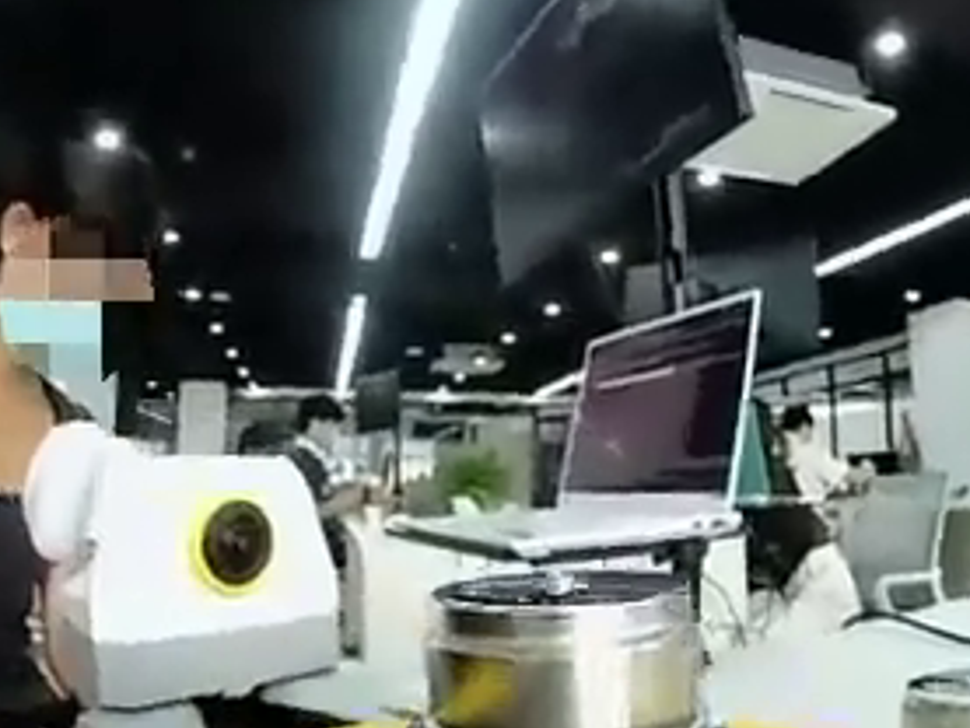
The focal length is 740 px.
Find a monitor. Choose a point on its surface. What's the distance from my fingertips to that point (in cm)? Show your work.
Where the fingertips would meet: pixel (627, 699), depth ≈ 12.8 cm
Monitor: pixel (663, 390), depth ≈ 86.7 cm
Forward = object depth - fingertip depth = 86.7 - 12.8 = 73.9 cm
Right of the fingertips ≈ 10.3 cm
Down from the fingertips ≈ -6.3 cm
Distance = √(forward² + right² + down²) = √(73.9² + 10.3² + (-6.3)²) = 74.9 cm
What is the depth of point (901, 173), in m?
4.297
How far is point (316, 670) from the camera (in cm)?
18.7
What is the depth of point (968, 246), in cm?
502.7
